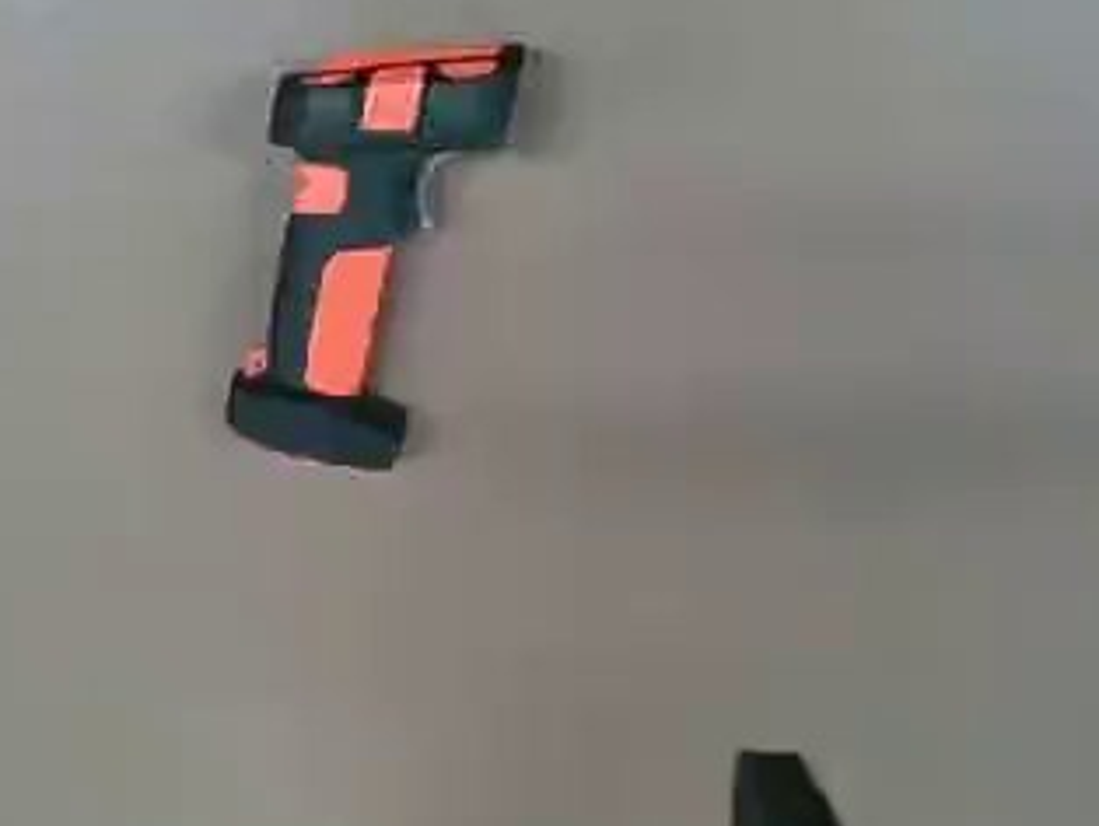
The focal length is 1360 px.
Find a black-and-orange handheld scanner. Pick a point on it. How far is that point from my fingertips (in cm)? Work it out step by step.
Where the fingertips would meet: pixel (340, 771), depth ≈ 15.6 cm
Black-and-orange handheld scanner: pixel (362, 120), depth ≈ 55.6 cm
Ahead = object depth - fingertip depth = 55.6 - 15.6 = 40.0 cm
Right of the fingertips ≈ -1.2 cm
Down from the fingertips ≈ -13.6 cm
Total distance = sqrt(ahead^2 + right^2 + down^2) = sqrt(40.0^2 + (-1.2)^2 + (-13.6)^2) = 42.3 cm
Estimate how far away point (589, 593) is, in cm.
63.4
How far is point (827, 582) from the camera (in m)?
0.627
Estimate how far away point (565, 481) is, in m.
0.625
